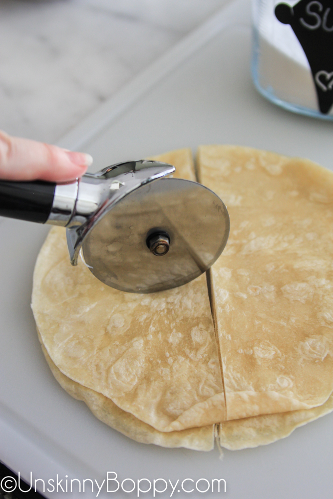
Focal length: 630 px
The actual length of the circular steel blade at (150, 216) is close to 6.8 centimeters.
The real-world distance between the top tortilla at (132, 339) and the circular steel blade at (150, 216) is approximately 6.3 centimeters.
